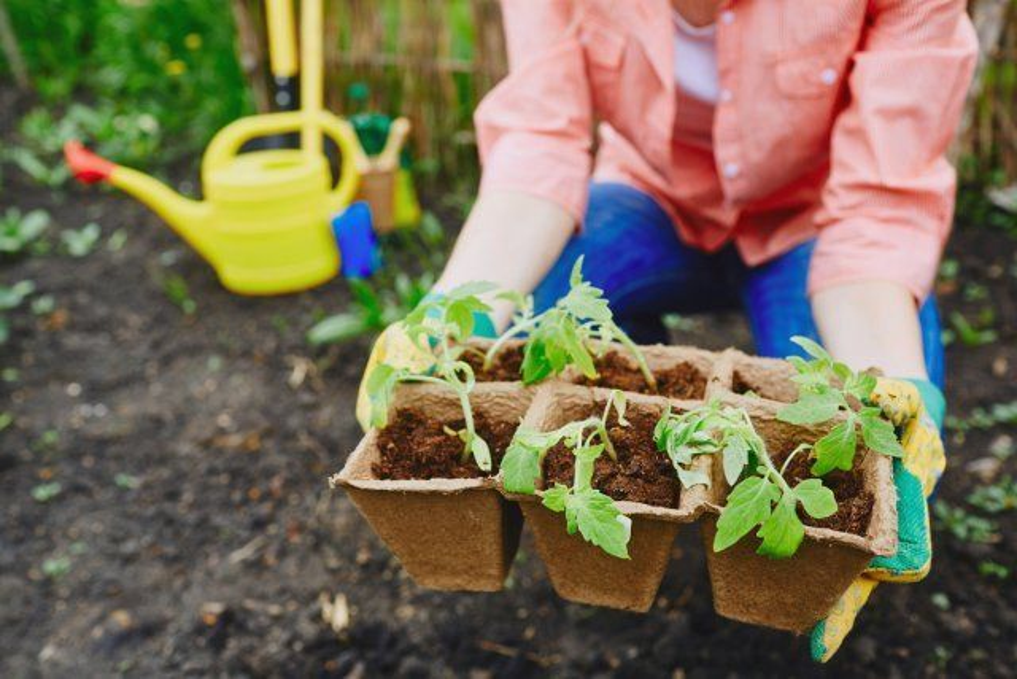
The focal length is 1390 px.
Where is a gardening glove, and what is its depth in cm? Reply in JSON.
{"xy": [911, 503], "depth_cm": 83.3}
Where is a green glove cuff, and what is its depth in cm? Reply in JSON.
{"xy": [479, 320], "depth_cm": 99.3}
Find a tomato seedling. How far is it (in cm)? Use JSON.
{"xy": [447, 364], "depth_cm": 85.9}
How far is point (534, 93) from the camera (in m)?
1.116
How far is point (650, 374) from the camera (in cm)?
91.4
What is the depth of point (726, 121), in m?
1.135
